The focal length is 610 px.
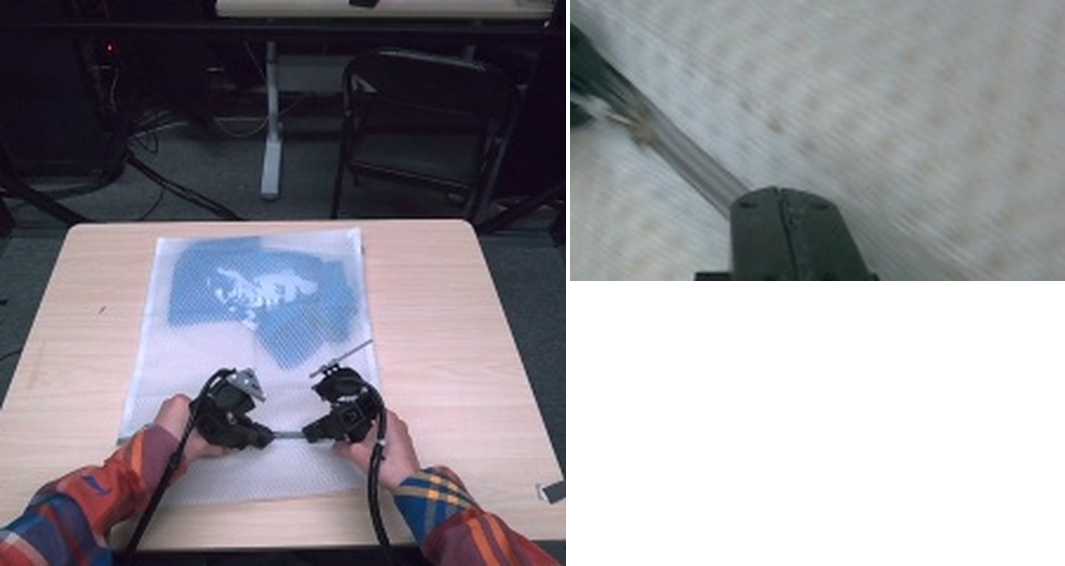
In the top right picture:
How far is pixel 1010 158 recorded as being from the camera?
4.34 inches

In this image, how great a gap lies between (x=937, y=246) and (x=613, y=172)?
0.220 feet

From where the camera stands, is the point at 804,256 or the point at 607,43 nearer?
the point at 804,256

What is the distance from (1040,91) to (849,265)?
56 millimetres

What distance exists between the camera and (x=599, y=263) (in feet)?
0.40

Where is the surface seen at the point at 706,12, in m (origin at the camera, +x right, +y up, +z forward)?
(-0.024, 0.027, 0.130)

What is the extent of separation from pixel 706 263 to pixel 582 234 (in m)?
0.03

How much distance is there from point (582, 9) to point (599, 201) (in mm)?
45

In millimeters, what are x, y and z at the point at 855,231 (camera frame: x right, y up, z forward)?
(7, -17, 113)

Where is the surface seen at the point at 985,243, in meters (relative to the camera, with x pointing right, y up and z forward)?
(0.028, -0.018, 0.108)

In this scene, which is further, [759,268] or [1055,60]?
[1055,60]

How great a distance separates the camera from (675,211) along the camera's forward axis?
12.1cm

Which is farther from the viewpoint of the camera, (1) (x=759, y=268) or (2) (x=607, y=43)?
(2) (x=607, y=43)

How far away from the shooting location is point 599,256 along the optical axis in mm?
123

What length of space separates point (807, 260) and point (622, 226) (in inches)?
2.49

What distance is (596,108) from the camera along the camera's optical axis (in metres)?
0.12

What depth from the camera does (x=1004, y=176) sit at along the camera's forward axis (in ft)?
0.36

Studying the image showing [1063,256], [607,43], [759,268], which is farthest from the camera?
[607,43]

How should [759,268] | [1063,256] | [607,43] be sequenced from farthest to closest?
[607,43], [1063,256], [759,268]

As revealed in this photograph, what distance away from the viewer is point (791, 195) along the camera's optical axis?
95mm

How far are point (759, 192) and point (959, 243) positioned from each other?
0.121 ft

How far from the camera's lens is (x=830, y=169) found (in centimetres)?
11.7

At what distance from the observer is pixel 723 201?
12.0 centimetres
